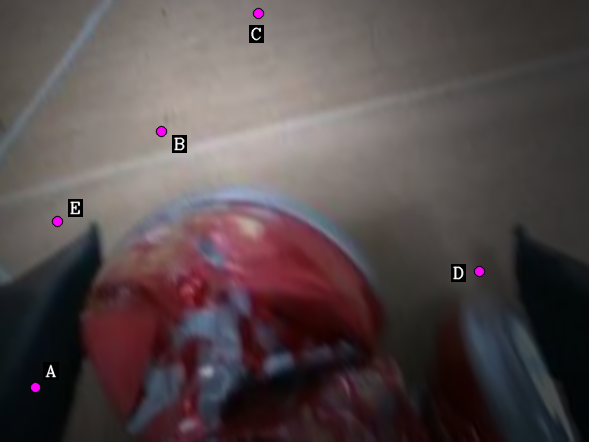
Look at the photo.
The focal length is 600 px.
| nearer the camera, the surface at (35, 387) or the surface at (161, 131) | the surface at (35, 387) |
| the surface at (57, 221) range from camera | 0.157 m |
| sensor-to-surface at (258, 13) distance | 0.184 m |
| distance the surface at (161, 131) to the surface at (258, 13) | 0.042 m |
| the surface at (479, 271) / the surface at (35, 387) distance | 0.109 m |
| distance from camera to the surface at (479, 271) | 0.155 m |
